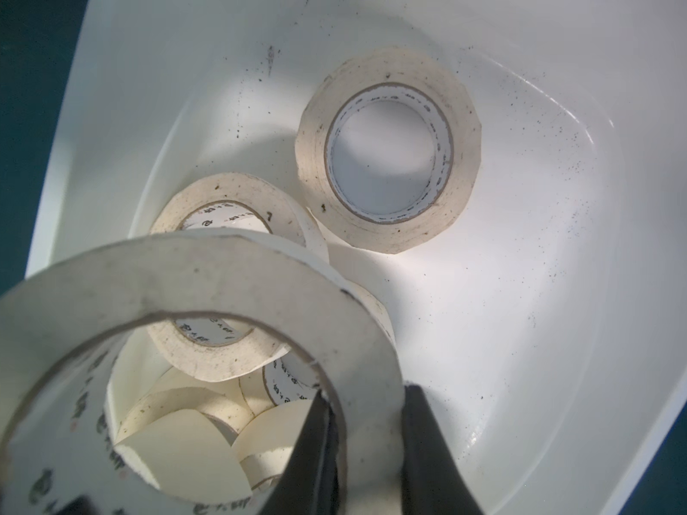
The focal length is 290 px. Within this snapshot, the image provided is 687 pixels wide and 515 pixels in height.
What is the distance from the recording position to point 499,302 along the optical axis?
231 mm

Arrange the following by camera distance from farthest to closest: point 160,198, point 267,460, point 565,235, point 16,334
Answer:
point 565,235
point 160,198
point 267,460
point 16,334

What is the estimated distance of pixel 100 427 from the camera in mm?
97

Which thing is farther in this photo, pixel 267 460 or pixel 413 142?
pixel 413 142

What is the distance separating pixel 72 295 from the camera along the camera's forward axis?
6.6 cm

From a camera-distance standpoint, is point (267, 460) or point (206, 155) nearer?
point (267, 460)

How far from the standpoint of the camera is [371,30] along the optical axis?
19.4 cm

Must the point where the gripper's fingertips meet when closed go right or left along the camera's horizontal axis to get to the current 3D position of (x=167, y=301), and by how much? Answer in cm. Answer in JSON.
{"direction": "left", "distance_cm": 4.4}

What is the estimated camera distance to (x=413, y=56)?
168 millimetres

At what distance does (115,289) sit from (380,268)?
0.180 metres

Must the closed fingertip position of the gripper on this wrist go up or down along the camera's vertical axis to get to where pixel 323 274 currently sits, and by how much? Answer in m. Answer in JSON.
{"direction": "up", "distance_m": 0.044}

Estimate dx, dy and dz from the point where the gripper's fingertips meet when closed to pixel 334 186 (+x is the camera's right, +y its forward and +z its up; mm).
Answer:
(-10, 90, 92)

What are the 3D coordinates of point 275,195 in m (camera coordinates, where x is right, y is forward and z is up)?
(-0.040, 0.172, 0.035)

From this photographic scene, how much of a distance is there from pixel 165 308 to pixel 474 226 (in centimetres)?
21.1

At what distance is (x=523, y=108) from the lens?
0.201 meters

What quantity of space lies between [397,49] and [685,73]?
15.6 cm

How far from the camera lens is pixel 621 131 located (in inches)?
7.61

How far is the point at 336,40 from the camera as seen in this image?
0.196 meters

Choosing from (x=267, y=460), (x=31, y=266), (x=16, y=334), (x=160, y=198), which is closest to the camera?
(x=16, y=334)

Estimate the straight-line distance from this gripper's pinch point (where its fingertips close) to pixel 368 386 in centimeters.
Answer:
3.0

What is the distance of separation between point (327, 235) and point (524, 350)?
0.617 ft

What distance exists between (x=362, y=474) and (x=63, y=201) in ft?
0.537

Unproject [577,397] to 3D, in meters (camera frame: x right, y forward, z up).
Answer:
(0.169, 0.202, -0.093)

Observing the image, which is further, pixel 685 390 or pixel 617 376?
pixel 617 376

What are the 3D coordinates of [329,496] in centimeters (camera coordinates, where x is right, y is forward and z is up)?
(-0.3, 7.1, -5.3)

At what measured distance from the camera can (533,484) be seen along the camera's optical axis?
0.215 metres

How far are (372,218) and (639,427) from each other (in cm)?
19.3
